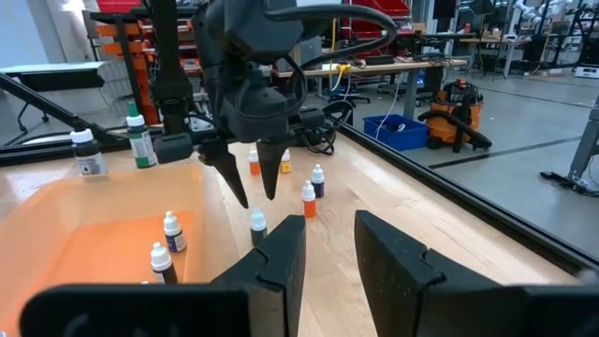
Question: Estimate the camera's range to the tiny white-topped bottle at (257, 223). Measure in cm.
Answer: 34

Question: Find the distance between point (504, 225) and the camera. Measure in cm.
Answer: 36

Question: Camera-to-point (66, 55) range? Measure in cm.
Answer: 383

